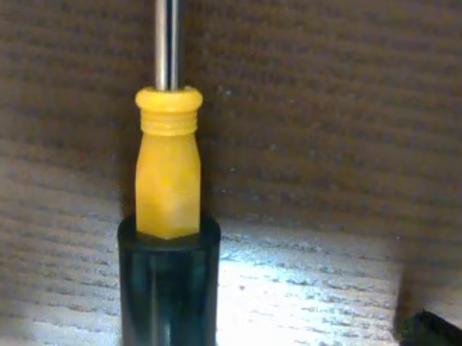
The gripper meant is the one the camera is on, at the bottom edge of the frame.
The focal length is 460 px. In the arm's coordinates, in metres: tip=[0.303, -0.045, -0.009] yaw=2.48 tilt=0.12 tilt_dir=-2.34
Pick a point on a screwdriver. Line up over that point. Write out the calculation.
Screwdriver: pixel (170, 236)
Where the gripper would land: (186, 334)
Gap right in the image ≈ -0.003 m
Gap up in the image ≈ 0.027 m
Image right, in the arm's axes = (cos(yaw), sin(yaw)) = (cos(2.48), sin(2.48)) = (-0.789, 0.614)
Image up, in the arm's axes = (-sin(yaw), cos(yaw)) = (-0.614, -0.789)
Move = gap right × image right + gap up × image up = -0.003 × (-0.789, 0.614) + 0.027 × (-0.614, -0.789) = (-0.014, -0.023) m
Goal = tip + move = (0.303, -0.045) + (-0.014, -0.023) = (0.289, -0.068) m
Distance to move = √((-0.014)² + (-0.023)²) = 0.027 m
Lined up already (within 0.02 m)? 0.027 ≥ 0.02, so no
